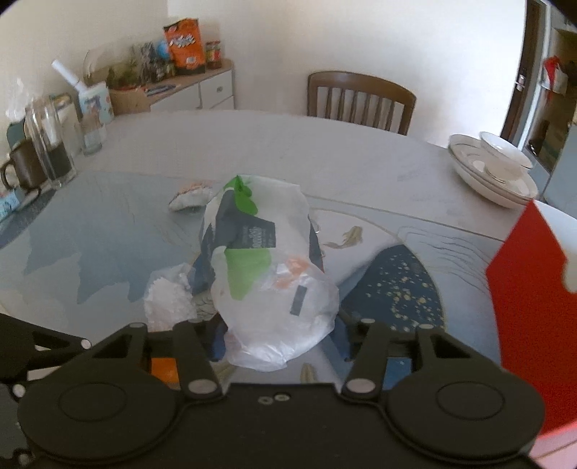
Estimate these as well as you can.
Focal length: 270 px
- At what distance from the camera does the point at x=115, y=205 appear? A rough figure will do. Tell me briefly.
- From the lens, the point at x=115, y=205 is about 33 centimetres away.
- At what distance from the camera does the point at x=278, y=158 appear? A rough figure will do. Tell me briefly.
- From the lens, the point at x=278, y=158 is about 41 centimetres away.
- At what distance from the camera does the point at x=170, y=109 appear? A rough figure will do. Tell me briefly.
- From the lens, the point at x=170, y=109 is about 73 centimetres away.
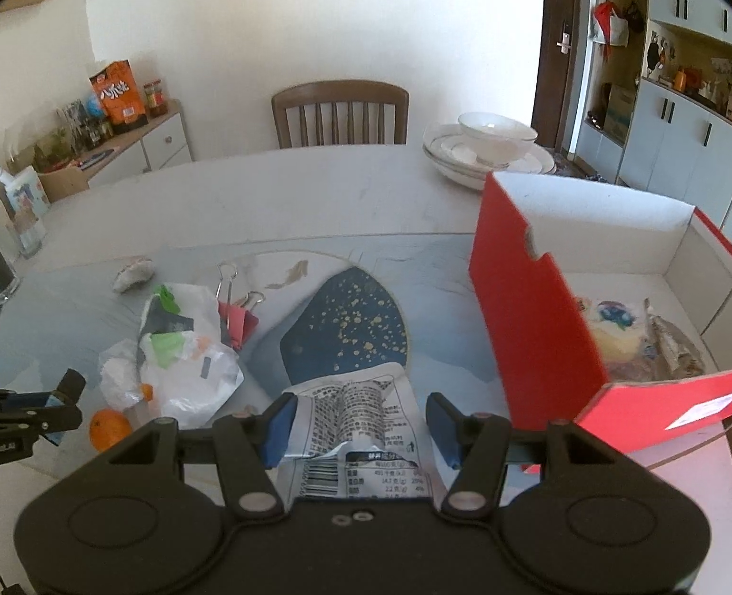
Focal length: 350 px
- At what distance from the camera does the point at x=369, y=280 appear? A rough figure will do. Tell me briefly.
- From the lens, the point at x=369, y=280 is about 34 centimetres away.
- At what distance from the camera does the point at x=200, y=205 appear? A rough figure will do. Tell me briefly.
- From the lens, the point at x=200, y=205 is about 47 centimetres away.
- At what distance from the camera does the point at x=187, y=275 appear? A rough figure will do. Tell me briefly.
- From the lens, the point at x=187, y=275 is about 36 centimetres away.
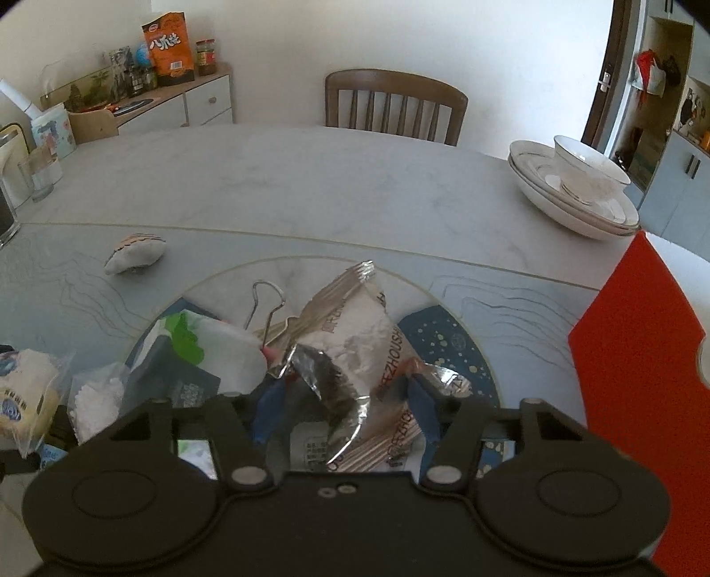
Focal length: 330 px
- At what distance from the camera does the point at x=85, y=158 appear? A rough figure will do. Tell me briefly.
- From the lens, the point at x=85, y=158 is about 45 centimetres away.
- At what distance from the camera does the point at x=134, y=426 appear? A rough figure will do. Tell me briefly.
- From the lens, the point at x=134, y=426 is about 7 centimetres away.
- At what distance from the camera does the point at x=105, y=198 appear? A rough figure will do. Tell me briefly.
- From the lens, the point at x=105, y=198 is about 34 centimetres away.
